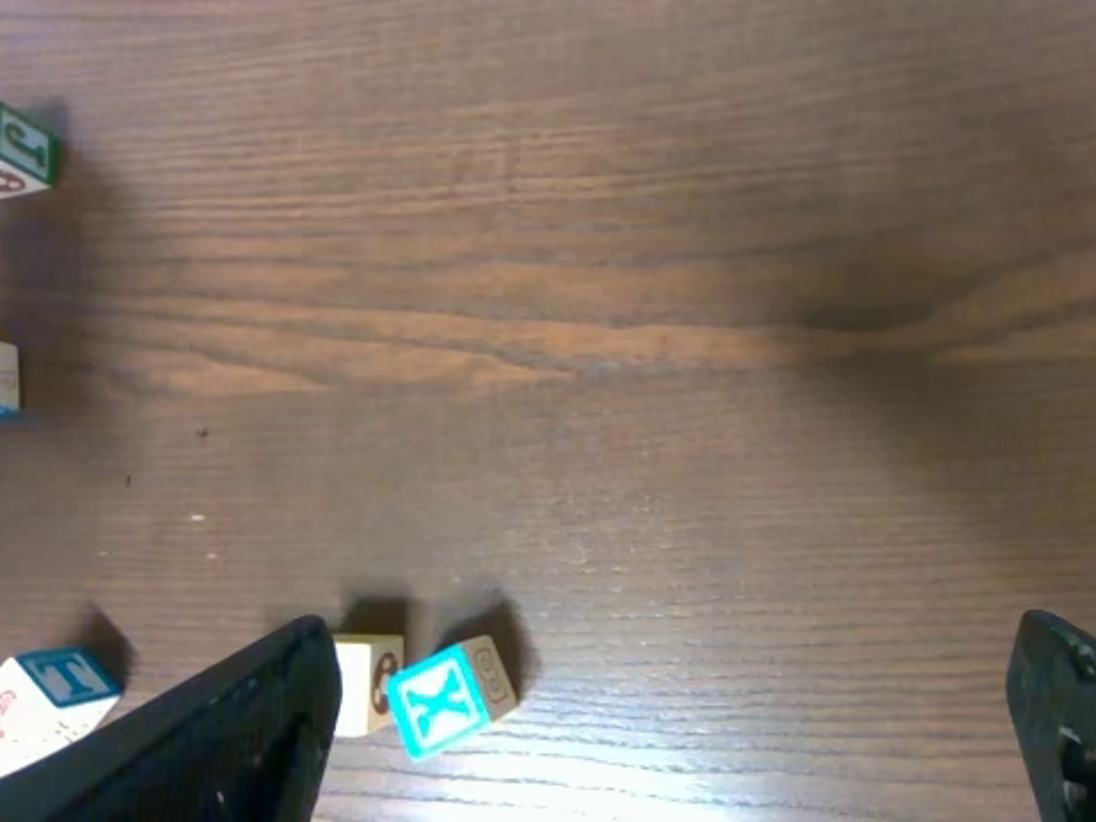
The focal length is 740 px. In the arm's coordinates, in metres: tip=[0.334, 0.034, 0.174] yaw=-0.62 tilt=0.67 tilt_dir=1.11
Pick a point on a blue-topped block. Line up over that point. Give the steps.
Blue-topped block: pixel (65, 672)
Spot straight below the gripper: (724, 619)
Gap right in the picture ≈ -0.253 m
Gap up in the picture ≈ -0.024 m
Picture right, in the arm's axes = (cos(yaw), sin(yaw)) = (cos(-0.62), sin(-0.62)) = (0.814, -0.581)
Picture up, in the arm's axes = (-sin(yaw), cos(yaw)) = (0.581, 0.814)
Move = gap right · picture right + gap up · picture up = -0.253 · (0.814, -0.581) + (-0.024) · (0.581, 0.814) = (-0.220, 0.127) m
Target = tip + move = (0.334, 0.034) + (-0.220, 0.127) = (0.114, 0.161) m
Distance to move = √((-0.220)² + 0.127²) = 0.254 m
Lined up already (within 0.02 m)? 0.254 ≥ 0.02, so no
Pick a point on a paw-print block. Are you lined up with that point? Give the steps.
Paw-print block: pixel (450, 695)
Spot straight below the gripper: (724, 619)
Gap right in the picture ≈ -0.089 m
Gap up in the picture ≈ -0.025 m
Picture right, in the arm's axes = (cos(yaw), sin(yaw)) = (cos(-0.62), sin(-0.62)) = (0.814, -0.581)
Picture up, in the arm's axes = (-sin(yaw), cos(yaw)) = (0.581, 0.814)
Move = gap right · picture right + gap up · picture up = -0.089 · (0.814, -0.581) + (-0.025) · (0.581, 0.814) = (-0.087, 0.031) m
Target = tip + move = (0.334, 0.034) + (-0.087, 0.031) = (0.247, 0.065) m
Distance to move = √((-0.087)² + 0.031²) = 0.092 m
Lined up (within 0.02 m)? 0.092 ≥ 0.02, so no
